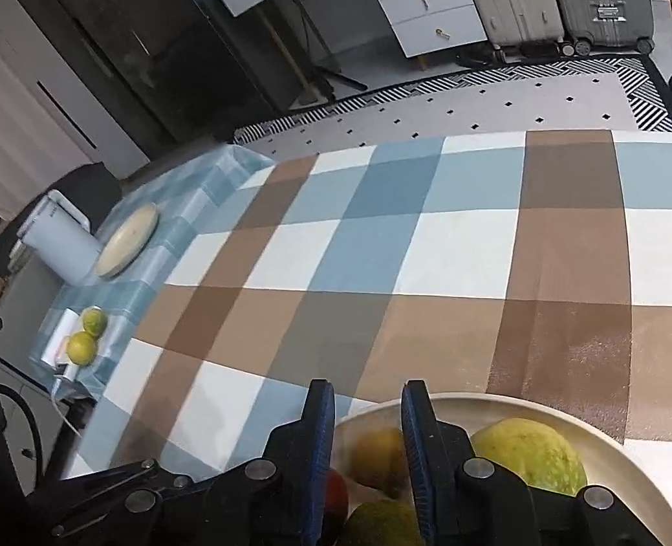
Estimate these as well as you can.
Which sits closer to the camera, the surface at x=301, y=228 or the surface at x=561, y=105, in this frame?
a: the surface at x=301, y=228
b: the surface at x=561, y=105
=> a: the surface at x=301, y=228
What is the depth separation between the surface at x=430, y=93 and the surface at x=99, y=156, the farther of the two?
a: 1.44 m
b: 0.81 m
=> a: 1.44 m
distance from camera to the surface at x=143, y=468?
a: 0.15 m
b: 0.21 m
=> a: 0.15 m
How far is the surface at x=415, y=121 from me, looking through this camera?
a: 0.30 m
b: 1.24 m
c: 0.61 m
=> b: 1.24 m
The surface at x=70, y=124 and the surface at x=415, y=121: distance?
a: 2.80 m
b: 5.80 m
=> a: 2.80 m
